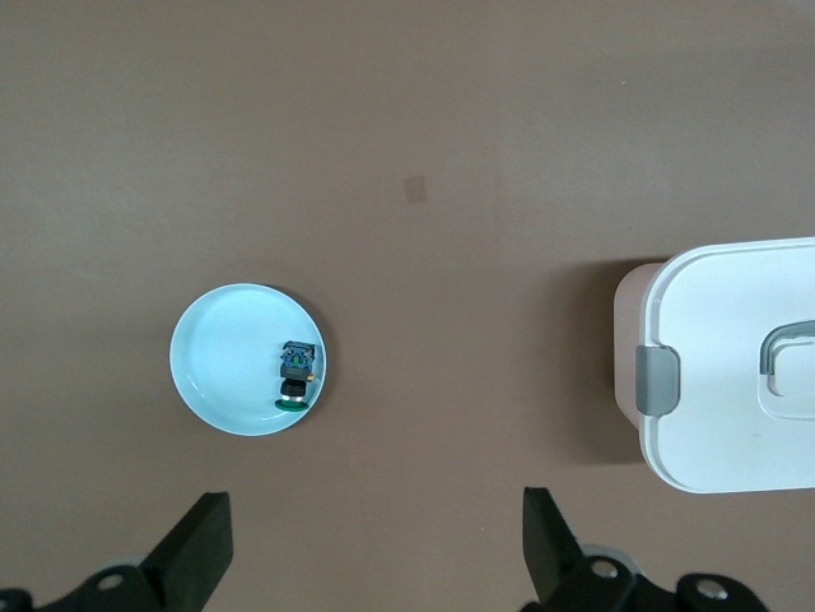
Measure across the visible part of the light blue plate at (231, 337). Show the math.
Actual size ≈ 18.2 cm
Edges: (194, 413), (301, 306)
Apparent size = √((301 − 194)² + (413 − 306)²) = 151 px
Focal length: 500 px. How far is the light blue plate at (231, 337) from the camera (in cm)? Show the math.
Distance from the camera = focal length × actual size / apparent size = 500 × 18.2 / 151 = 60.3 cm
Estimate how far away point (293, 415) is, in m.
0.596
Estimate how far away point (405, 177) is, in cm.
57.2
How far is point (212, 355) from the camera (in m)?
0.600
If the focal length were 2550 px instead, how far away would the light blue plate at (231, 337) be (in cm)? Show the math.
Distance from the camera = focal length × actual size / apparent size = 2550 × 18.2 / 151 = 307.4 cm
